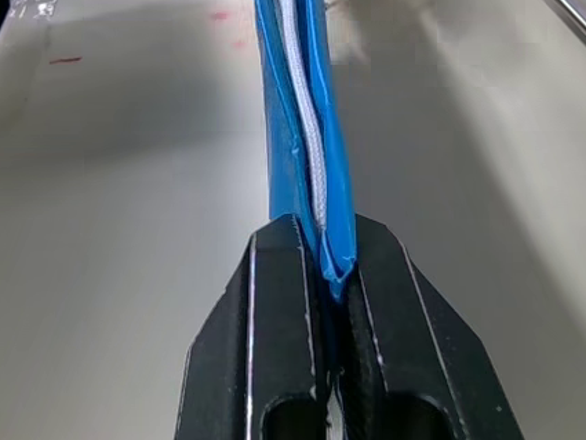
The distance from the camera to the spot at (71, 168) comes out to 0.21 metres.
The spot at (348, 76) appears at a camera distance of 0.22 metres.
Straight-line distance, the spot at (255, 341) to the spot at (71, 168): 0.17 metres.
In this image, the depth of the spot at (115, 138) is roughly 0.22 metres.
